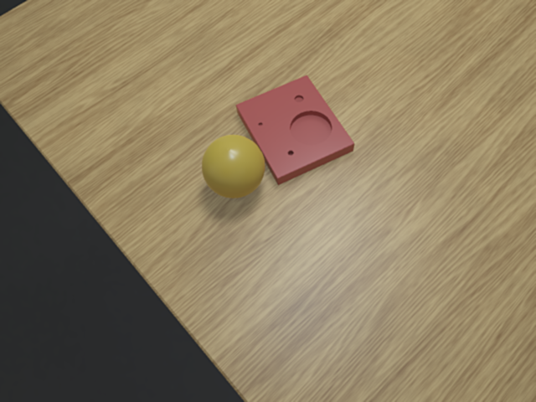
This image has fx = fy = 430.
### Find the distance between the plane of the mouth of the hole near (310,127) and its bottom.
0.3 inches

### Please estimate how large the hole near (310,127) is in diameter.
1.6 inches

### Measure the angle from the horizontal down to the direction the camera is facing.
63°

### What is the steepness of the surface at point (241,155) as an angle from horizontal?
24°

